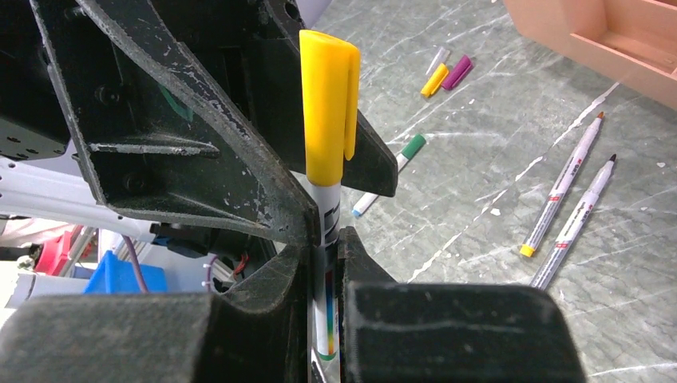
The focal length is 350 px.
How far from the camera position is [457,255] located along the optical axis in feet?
1.085

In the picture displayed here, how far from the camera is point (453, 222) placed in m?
0.344

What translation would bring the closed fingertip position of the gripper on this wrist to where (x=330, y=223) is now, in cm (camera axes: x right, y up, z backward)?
(0.1, 0.8, 3.9)

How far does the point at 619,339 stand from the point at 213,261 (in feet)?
1.798

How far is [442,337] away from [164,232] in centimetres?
46.5

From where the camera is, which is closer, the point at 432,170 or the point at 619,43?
the point at 619,43

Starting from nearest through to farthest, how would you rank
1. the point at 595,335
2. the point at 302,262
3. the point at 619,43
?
the point at 302,262 → the point at 595,335 → the point at 619,43

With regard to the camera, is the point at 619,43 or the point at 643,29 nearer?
the point at 643,29

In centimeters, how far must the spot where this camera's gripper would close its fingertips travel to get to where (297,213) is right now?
5.5

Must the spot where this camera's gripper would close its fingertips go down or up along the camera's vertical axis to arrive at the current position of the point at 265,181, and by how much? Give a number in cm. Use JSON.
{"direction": "up", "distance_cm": 2.1}

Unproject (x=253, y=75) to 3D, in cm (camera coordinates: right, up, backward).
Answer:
(-3.7, 4.7, -14.1)

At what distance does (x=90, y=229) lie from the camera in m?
1.163

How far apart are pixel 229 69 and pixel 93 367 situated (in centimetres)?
13.2

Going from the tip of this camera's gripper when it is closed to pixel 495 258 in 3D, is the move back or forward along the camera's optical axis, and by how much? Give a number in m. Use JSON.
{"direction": "forward", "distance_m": 0.158}

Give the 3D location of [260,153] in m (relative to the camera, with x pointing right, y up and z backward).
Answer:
(-0.023, 0.010, -0.093)

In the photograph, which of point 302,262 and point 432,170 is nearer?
point 302,262

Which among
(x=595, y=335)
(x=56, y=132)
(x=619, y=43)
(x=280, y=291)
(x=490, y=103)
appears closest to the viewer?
(x=280, y=291)

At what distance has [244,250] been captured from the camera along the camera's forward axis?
53.4cm

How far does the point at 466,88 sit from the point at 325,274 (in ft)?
1.108

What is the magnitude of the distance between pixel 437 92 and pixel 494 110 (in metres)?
0.078

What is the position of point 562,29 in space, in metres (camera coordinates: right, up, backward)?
(0.183, 0.136, -0.289)

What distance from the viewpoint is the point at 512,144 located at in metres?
0.331

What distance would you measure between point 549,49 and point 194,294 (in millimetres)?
401

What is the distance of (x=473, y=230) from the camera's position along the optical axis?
32.9 cm

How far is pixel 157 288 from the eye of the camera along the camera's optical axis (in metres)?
0.670

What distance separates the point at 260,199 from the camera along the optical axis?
10.0cm

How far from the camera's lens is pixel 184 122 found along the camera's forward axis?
0.107 meters
